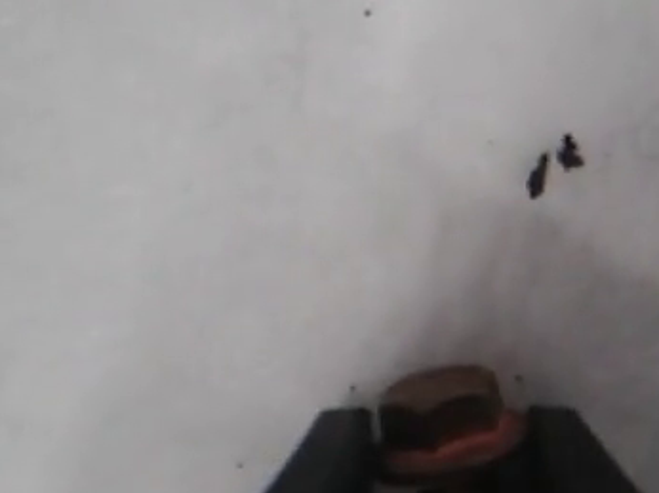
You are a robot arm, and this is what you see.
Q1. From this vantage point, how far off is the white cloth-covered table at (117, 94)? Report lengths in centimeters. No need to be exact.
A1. 13 cm or so.

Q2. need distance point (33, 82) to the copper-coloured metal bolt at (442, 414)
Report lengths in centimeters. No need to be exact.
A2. I'd say 7 cm.

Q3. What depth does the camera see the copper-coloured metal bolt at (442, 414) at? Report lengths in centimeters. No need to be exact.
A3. The camera is 11 cm from the copper-coloured metal bolt at (442, 414).

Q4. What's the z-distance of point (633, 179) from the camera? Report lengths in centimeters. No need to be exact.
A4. Estimated at 12 cm.

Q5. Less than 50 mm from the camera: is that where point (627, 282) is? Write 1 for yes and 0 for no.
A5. 0

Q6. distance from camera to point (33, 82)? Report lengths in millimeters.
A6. It's about 130 mm away.

